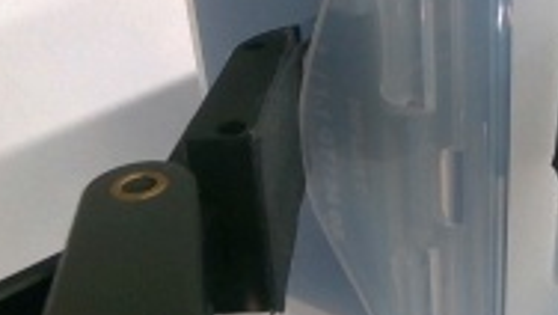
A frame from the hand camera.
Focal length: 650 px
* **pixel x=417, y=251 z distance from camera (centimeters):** 11.0
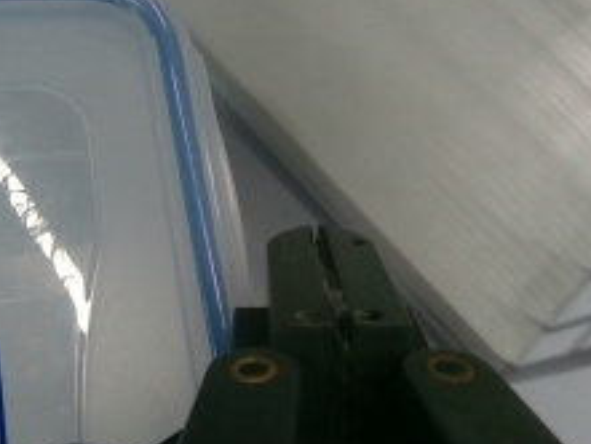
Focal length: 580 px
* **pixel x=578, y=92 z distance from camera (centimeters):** 21.4
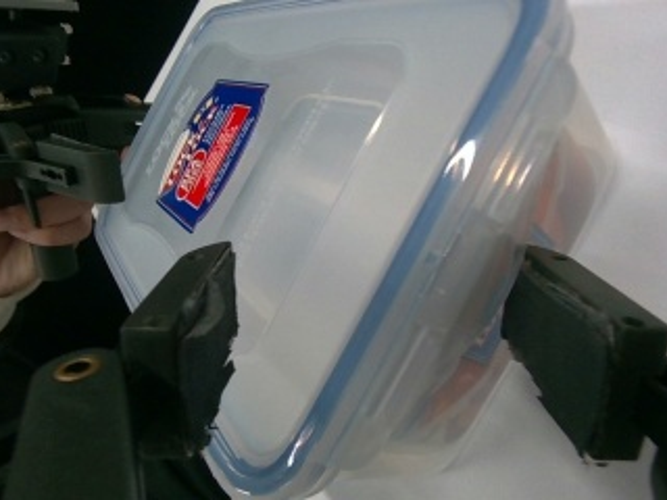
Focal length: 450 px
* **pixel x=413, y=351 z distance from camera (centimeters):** 8.9
